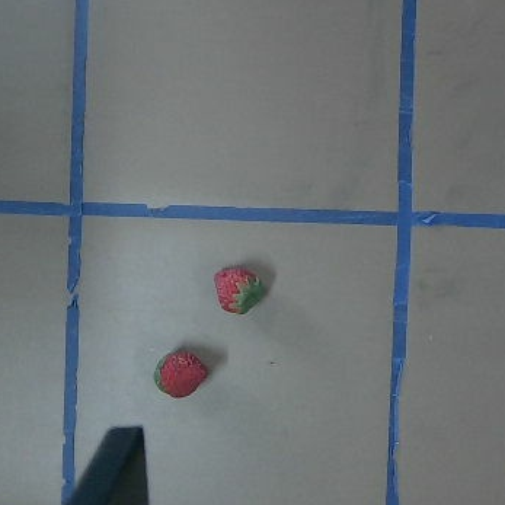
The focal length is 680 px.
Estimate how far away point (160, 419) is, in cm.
50.8
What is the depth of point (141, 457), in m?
0.141
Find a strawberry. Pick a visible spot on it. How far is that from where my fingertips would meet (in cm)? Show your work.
Where the fingertips would meet: at (347, 439), depth ≈ 16.0 cm
Strawberry: at (240, 288), depth ≈ 46.8 cm
Forward = object depth − fingertip depth = 46.8 − 16.0 = 30.8 cm
Right of the fingertips ≈ -5.0 cm
Down from the fingertips ≈ 0.7 cm
Straight-line distance = √(forward² + right² + down²) = √(30.8² + (-5.0)² + 0.7²) = 31.2 cm
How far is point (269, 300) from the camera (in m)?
0.498
